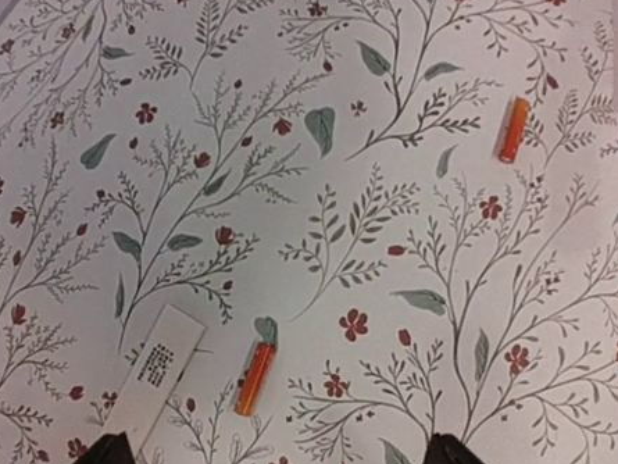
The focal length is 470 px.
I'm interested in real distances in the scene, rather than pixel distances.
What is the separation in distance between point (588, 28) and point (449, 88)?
12.7 centimetres

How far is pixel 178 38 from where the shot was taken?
32.5 cm

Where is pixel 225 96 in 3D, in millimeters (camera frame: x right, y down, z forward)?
(-55, -91, 306)

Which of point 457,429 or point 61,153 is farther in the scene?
point 61,153

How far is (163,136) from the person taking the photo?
306 mm

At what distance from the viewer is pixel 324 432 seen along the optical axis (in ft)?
0.82

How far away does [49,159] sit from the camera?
12.46 inches

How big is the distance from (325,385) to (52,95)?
0.30 meters

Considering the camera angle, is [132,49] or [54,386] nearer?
[54,386]

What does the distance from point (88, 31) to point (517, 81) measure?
335 mm

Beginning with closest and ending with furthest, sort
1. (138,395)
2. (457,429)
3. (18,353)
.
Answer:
1. (457,429)
2. (138,395)
3. (18,353)

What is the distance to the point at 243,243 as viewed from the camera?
28.1cm

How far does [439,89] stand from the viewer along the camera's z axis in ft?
0.94

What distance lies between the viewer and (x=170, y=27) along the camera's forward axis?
32.9cm

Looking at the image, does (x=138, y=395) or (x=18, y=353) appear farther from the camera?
(x=18, y=353)

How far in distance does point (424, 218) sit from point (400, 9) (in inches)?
6.02

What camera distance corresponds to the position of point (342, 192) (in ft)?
0.92

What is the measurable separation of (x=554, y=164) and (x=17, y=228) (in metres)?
0.37

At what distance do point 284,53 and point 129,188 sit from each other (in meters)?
0.14

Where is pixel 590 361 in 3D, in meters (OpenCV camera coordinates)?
(0.165, 0.076, 0.237)

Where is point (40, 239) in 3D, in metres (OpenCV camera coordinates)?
(-0.191, 0.006, 0.302)

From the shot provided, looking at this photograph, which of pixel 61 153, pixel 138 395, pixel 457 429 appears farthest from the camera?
pixel 61 153

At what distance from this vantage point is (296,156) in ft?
0.95
